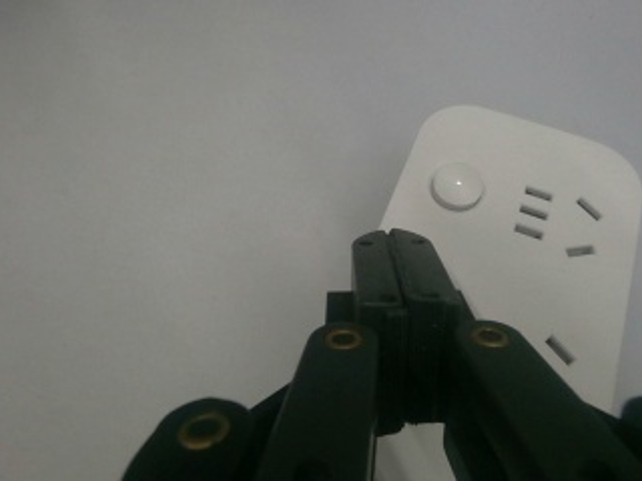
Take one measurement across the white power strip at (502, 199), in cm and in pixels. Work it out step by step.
True size ≈ 7.5 cm
Opposite edges: (419, 135), (626, 296)
Size in pixels = sqrt((626 - 419)^2 + (296 - 135)^2) = 262 px
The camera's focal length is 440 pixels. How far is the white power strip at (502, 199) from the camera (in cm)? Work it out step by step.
Depth = focal length * true size / size in pixels = 440 * 7.5 / 262 = 12.6 cm
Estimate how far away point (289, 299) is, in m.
0.148
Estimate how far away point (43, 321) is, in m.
0.144
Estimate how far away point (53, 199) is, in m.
0.163
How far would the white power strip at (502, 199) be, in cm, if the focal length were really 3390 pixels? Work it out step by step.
Depth = focal length * true size / size in pixels = 3390 * 7.5 / 262 = 97.0 cm
